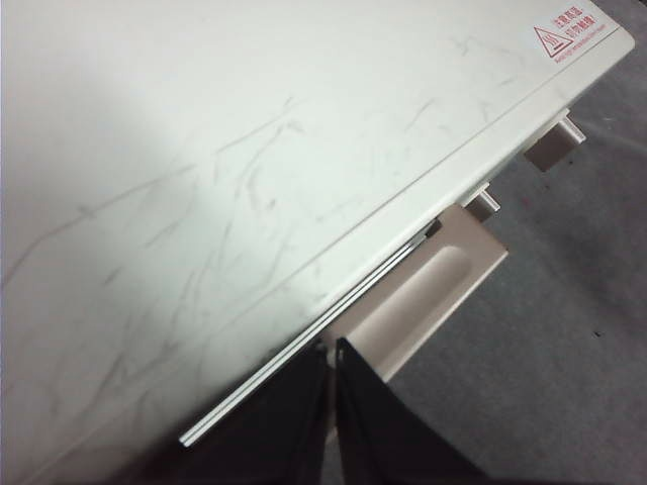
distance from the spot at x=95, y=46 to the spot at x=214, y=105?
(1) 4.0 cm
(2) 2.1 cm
1
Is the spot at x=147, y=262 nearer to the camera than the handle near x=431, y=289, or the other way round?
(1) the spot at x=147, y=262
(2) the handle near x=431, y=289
1
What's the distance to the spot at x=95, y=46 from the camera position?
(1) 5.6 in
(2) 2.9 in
1
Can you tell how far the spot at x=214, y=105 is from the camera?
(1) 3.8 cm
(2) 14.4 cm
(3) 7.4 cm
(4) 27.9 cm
2
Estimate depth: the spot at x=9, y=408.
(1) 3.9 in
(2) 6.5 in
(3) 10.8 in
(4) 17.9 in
1
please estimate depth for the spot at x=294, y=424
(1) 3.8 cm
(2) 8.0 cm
2
